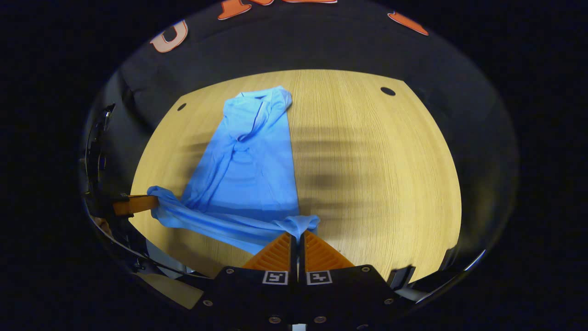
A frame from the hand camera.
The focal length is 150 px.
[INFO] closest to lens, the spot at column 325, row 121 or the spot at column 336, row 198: the spot at column 336, row 198
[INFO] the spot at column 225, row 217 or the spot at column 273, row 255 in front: the spot at column 273, row 255
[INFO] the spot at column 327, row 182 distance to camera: 24.7 cm
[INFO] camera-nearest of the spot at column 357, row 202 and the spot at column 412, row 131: the spot at column 357, row 202
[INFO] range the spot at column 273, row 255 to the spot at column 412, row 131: 41.1 cm
